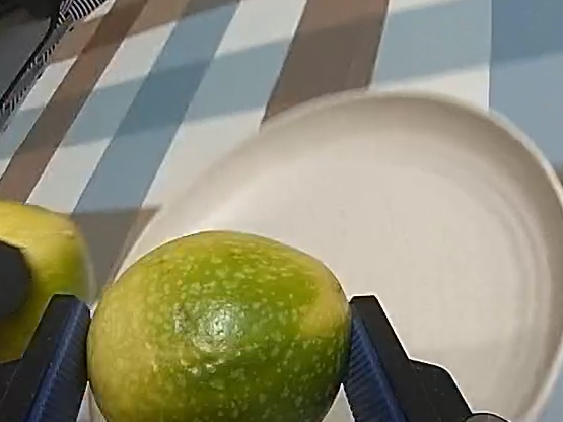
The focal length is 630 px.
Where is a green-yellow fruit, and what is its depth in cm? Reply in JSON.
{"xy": [220, 344], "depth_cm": 10.2}
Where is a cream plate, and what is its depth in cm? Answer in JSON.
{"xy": [434, 211], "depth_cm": 23.9}
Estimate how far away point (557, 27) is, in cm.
26.9
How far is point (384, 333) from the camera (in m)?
0.102
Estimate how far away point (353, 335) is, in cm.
10.9
